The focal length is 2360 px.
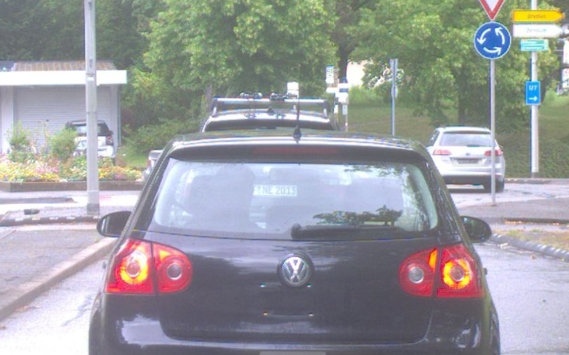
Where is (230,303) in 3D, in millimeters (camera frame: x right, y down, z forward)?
(-213, 490, 9234)

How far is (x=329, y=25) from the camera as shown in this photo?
71.9m

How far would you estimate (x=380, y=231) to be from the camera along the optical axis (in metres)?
9.42

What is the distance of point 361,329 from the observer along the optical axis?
30.3 feet

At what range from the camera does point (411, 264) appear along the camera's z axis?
922 cm

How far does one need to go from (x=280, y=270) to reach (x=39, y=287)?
10613 mm

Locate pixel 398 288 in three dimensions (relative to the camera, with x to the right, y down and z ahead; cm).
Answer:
(44, 43, 925)

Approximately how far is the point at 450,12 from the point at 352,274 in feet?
219

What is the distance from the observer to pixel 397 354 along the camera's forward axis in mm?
9207

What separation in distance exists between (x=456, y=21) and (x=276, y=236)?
64.7m

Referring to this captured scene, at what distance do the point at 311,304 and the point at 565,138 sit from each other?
69.4 metres

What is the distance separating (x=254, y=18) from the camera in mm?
73560

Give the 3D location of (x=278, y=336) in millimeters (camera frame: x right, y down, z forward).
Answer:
(-23, 612, 9171)

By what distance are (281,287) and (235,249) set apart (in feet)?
0.81

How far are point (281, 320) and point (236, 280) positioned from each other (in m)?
0.24

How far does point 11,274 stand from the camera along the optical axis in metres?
21.5

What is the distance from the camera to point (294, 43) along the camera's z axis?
72516 mm

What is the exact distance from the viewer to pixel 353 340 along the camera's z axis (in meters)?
9.22
